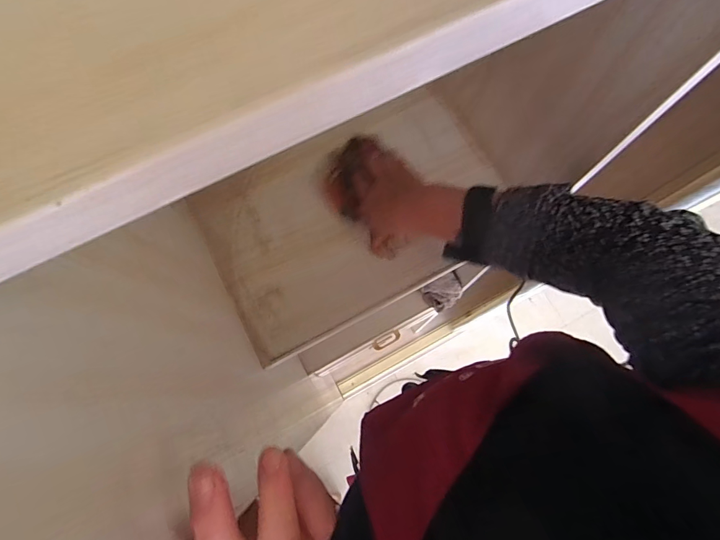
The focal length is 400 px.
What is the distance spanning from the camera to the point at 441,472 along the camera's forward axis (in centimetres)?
24.1

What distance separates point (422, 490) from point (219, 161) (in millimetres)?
228

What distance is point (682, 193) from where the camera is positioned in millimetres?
498

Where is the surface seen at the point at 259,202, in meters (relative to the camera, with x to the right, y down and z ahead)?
(-0.137, -0.093, 0.545)

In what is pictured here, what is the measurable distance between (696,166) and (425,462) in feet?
4.215

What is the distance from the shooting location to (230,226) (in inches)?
21.15

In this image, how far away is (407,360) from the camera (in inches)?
70.02

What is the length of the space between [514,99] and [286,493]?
0.458 m

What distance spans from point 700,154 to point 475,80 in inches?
37.03

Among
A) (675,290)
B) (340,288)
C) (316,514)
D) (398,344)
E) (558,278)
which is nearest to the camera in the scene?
(316,514)

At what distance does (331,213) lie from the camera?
1.740 feet

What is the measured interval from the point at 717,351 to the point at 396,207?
1.037ft

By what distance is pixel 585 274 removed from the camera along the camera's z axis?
34.0 cm

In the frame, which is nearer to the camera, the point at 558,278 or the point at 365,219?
the point at 558,278

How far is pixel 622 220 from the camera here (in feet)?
1.054

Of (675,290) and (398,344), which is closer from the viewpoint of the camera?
(675,290)

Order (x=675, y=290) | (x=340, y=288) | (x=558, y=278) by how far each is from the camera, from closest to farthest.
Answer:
(x=675, y=290) → (x=558, y=278) → (x=340, y=288)

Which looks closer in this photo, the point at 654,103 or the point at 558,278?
the point at 654,103

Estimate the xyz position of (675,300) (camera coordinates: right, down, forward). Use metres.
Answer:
(0.194, 0.018, 0.245)

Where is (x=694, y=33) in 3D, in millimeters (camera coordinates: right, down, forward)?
(222, -157, 265)

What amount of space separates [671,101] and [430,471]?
324mm

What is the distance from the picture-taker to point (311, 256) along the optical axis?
519 millimetres

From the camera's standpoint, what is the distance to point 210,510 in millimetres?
158
